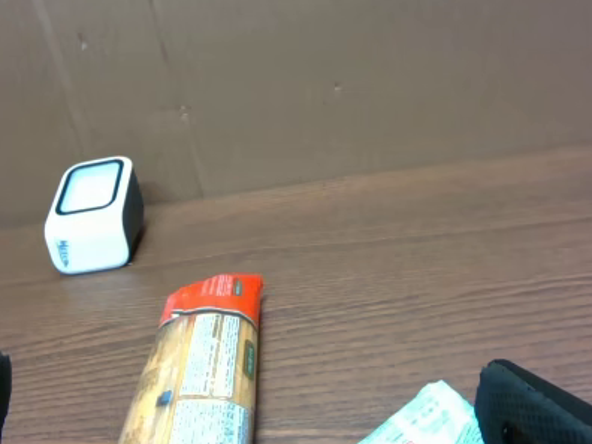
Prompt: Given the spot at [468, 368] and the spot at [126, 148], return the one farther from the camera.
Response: spot at [126, 148]

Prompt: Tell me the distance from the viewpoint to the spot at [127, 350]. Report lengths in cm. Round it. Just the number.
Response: 39

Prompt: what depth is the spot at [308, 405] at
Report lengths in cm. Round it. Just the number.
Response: 32

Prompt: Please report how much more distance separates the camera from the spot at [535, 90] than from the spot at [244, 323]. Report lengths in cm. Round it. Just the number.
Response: 22

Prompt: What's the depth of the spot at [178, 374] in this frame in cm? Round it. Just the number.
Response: 31

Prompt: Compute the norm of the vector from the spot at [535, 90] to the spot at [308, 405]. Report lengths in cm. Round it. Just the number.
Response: 45

